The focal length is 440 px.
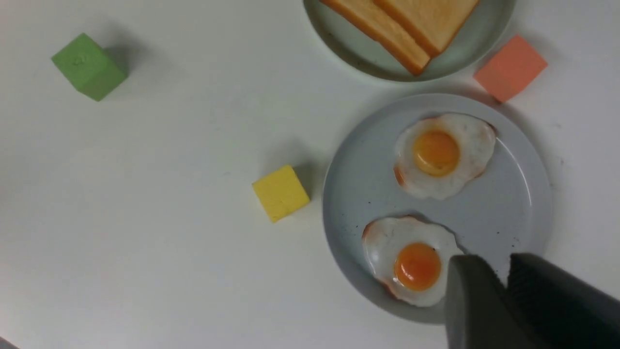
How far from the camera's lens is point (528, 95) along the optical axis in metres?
0.390

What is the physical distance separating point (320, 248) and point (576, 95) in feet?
0.863

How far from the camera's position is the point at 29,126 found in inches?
15.04

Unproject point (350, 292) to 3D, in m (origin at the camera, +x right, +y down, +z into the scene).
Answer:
(0.027, 0.094, 0.374)

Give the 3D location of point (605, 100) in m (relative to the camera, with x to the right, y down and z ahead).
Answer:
(0.253, -0.072, 0.390)

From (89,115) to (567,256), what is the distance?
1.408 feet

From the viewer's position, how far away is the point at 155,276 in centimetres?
37.3

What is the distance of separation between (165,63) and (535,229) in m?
0.350

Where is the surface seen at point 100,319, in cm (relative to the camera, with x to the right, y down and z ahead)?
(-18.3, 11.4, 36.9)

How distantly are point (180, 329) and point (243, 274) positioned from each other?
0.225 feet

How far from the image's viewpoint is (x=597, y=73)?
0.392 meters

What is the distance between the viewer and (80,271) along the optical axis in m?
0.372

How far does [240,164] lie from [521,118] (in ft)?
0.820

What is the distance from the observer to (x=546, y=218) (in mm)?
374

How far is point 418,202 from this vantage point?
1.236ft

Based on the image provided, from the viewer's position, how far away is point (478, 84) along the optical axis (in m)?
0.388

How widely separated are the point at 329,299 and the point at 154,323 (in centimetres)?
14.8

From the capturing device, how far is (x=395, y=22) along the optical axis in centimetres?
36.6
